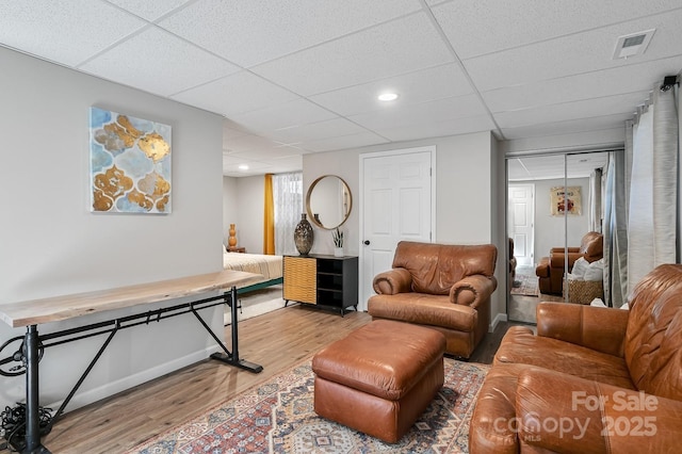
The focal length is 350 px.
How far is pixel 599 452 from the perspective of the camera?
1080 mm

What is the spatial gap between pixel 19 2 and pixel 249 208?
6615 mm

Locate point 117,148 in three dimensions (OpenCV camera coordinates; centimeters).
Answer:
(-162, -57, 253)

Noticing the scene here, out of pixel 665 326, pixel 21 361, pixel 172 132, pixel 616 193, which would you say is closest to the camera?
pixel 665 326

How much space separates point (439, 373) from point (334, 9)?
2.29m

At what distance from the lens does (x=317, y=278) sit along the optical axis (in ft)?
15.9

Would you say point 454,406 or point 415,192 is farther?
point 415,192

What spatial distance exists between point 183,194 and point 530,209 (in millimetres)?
3854

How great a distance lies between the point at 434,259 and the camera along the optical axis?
3.88 meters

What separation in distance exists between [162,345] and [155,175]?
1378 millimetres

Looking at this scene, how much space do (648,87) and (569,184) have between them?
1.58 m

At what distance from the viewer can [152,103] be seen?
2.77m

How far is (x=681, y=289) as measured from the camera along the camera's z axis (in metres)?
1.58

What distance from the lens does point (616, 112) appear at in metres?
3.18

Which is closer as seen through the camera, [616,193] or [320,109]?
[320,109]

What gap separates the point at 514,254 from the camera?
4332 millimetres

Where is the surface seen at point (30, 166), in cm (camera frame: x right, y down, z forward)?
(-191, -37, 214)

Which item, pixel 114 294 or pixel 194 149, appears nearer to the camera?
pixel 114 294

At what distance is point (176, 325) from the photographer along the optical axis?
2.94 meters

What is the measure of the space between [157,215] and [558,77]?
3163 mm

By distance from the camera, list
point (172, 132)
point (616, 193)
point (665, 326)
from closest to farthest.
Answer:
point (665, 326) < point (172, 132) < point (616, 193)

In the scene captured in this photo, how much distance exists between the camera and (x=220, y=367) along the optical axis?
299cm

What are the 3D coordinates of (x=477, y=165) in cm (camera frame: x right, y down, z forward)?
(155, -69, 395)
